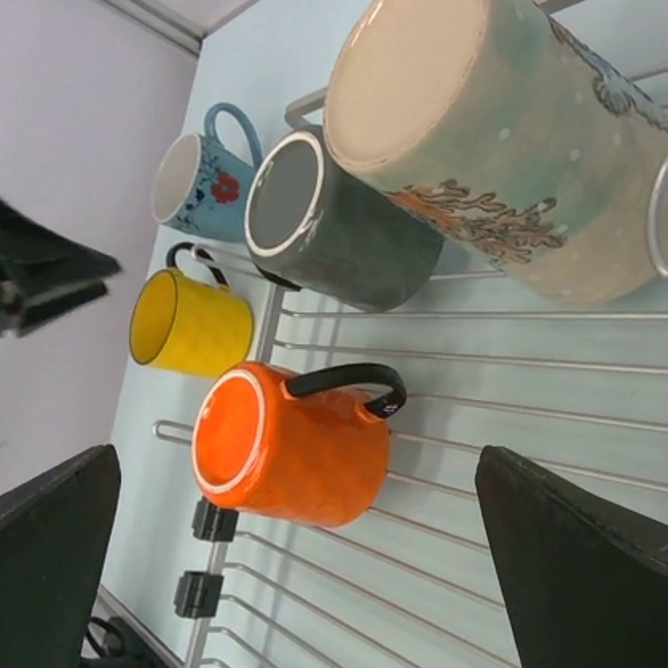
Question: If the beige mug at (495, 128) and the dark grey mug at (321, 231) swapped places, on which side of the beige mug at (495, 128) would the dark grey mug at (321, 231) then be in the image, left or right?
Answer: Right

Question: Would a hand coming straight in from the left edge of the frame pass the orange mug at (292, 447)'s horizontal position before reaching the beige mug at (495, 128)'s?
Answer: Yes

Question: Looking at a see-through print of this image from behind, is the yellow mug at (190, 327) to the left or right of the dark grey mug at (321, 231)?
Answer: Right

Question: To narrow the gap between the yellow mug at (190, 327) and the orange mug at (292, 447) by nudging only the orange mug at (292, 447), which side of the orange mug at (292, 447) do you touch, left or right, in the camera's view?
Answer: Right

